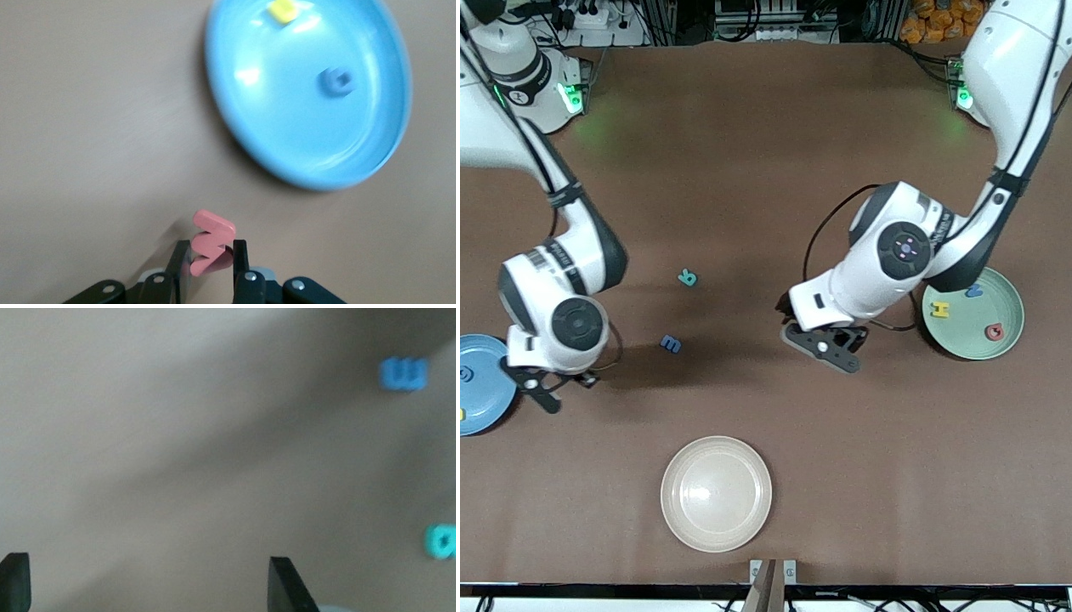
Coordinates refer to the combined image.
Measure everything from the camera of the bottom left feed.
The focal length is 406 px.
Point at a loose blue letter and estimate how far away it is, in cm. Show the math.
Pixel: (404, 373)
Edges: (402, 390), (404, 357)
Span in the image = √((404 − 402)² + (390 − 357)²) = 33 px
Real span ≈ 2.7 cm
Depth = focal length × real span / span in the image = 406 × 2.7 / 33 = 33.2 cm
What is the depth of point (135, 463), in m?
0.272
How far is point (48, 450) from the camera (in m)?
0.258
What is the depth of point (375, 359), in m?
0.321
